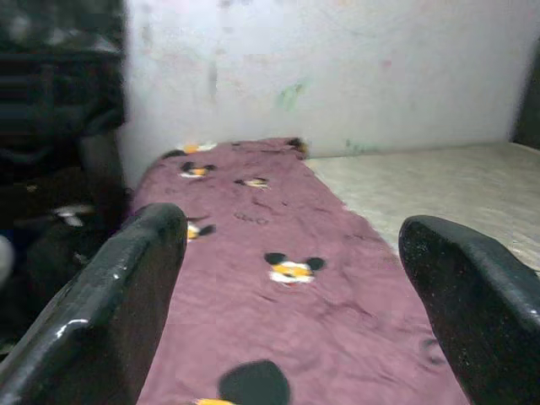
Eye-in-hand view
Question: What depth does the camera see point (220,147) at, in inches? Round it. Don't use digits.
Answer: Fifty-four inches.

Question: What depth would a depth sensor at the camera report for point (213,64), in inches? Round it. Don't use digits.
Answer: Fifty-one inches.

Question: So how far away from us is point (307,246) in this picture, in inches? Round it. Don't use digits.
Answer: Thirty-three inches.

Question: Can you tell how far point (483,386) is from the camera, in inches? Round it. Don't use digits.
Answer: Three inches.

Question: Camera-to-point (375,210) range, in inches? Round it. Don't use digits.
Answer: Forty-one inches.

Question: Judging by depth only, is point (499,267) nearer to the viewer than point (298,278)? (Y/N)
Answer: Y.

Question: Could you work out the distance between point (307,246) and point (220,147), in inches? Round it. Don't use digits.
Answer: Twenty-eight inches.

